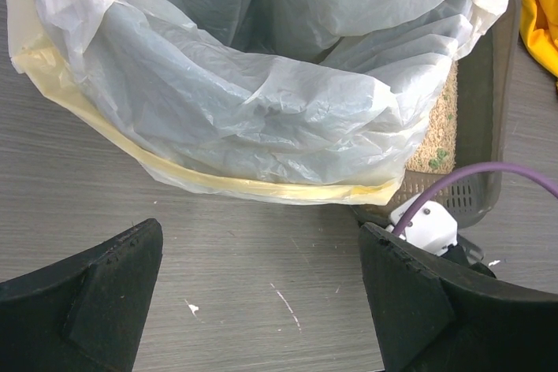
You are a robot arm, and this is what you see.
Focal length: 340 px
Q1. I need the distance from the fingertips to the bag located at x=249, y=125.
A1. 44mm

